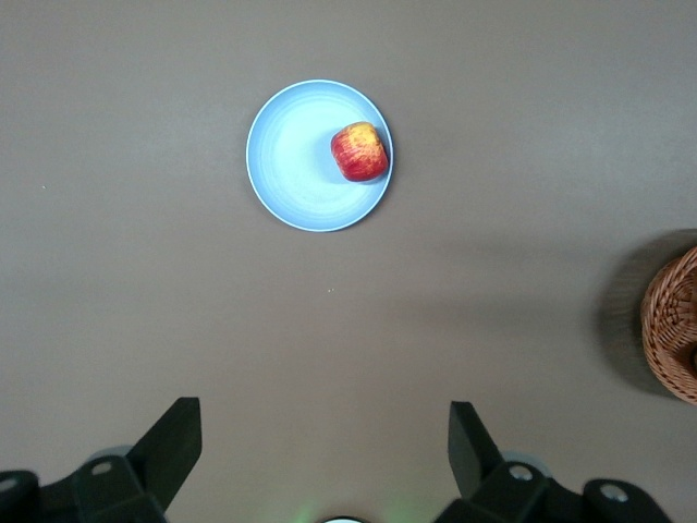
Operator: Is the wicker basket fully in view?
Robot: No, it is cut off by the right edge of the photo.
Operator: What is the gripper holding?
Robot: The gripper isn't holding anything.
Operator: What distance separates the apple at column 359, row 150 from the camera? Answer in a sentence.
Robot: It's about 51.3 cm away.
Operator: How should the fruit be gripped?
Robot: Gently, around its sides.
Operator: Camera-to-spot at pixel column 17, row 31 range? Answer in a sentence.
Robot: That's 59.0 cm.
